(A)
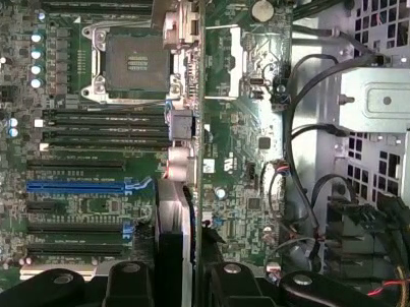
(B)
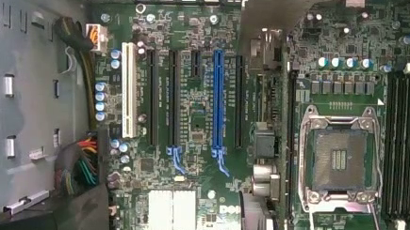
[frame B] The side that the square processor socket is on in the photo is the right.
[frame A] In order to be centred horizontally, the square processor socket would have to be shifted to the right.
